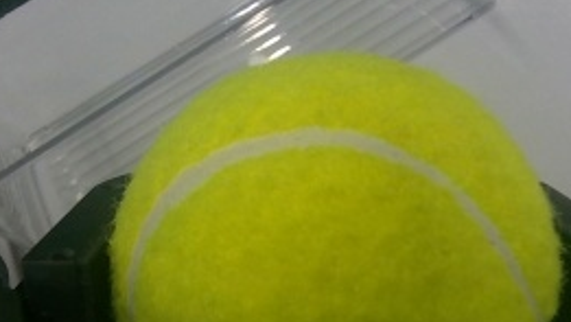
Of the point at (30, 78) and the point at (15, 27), the point at (30, 78) is lower.
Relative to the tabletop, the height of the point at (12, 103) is 2.5 centimeters.
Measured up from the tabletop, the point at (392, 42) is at 0.0 centimeters.
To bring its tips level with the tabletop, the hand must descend 8.7 centimeters.
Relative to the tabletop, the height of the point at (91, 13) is 3.3 centimeters.
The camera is 19.0 centimeters above the tabletop.
